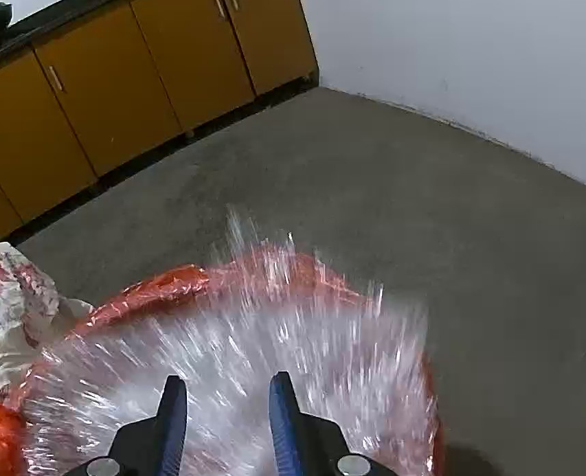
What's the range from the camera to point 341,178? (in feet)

4.4

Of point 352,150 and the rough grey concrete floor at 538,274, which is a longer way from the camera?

point 352,150

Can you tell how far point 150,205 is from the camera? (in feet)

5.0

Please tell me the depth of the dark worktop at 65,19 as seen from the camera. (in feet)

4.2

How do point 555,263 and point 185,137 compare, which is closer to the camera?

point 555,263

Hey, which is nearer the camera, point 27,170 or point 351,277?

point 351,277

